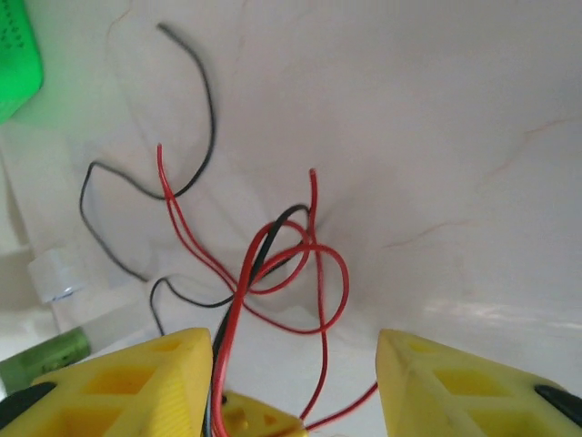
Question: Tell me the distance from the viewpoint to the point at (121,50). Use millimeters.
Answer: 294mm.

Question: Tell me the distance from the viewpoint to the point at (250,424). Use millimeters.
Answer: 156mm.

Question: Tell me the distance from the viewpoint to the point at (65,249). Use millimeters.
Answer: 488mm.

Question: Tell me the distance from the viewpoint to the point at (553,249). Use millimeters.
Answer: 145mm.

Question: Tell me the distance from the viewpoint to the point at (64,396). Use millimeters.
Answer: 60mm.

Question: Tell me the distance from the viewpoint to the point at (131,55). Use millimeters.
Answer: 287mm.

